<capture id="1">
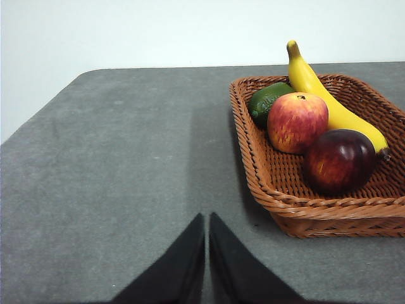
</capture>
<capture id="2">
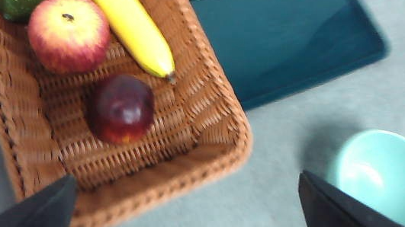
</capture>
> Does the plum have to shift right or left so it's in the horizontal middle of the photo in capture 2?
right
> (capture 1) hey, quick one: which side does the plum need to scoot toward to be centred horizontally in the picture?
left
